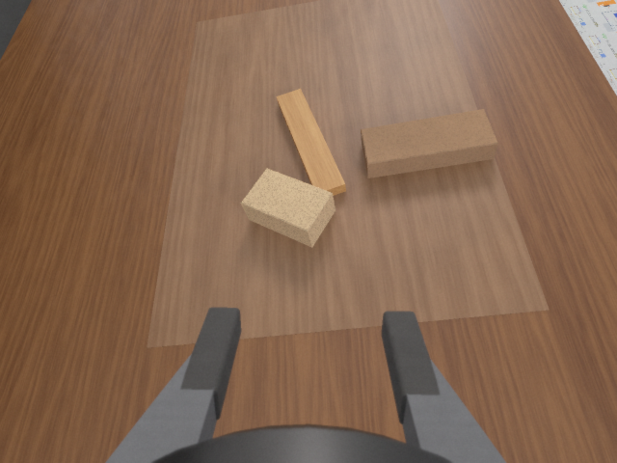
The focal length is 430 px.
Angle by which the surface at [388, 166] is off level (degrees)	89
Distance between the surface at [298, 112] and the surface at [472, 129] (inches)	6
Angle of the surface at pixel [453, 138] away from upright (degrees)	90
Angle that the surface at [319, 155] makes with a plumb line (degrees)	90
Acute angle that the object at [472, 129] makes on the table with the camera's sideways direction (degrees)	4
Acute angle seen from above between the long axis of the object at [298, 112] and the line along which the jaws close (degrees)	71
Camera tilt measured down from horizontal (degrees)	58
